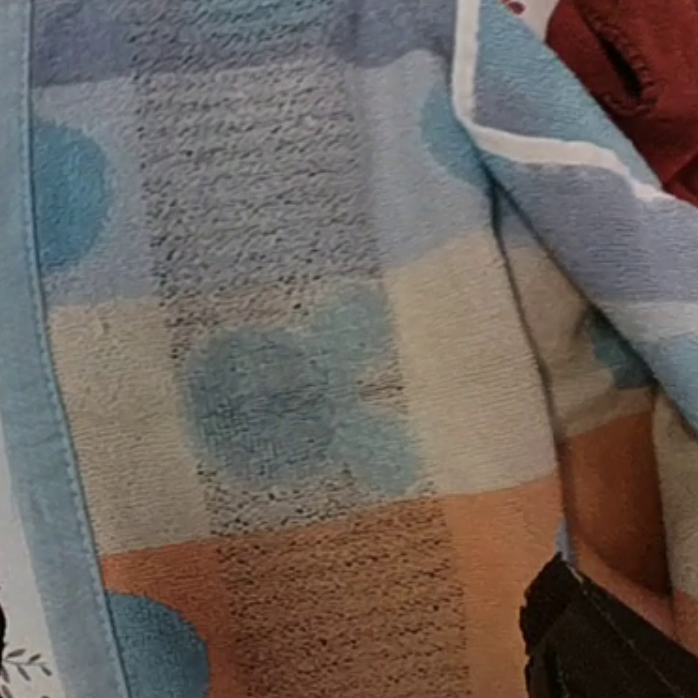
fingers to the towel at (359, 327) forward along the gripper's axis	8.2 cm
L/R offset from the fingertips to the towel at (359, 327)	2.6 cm right
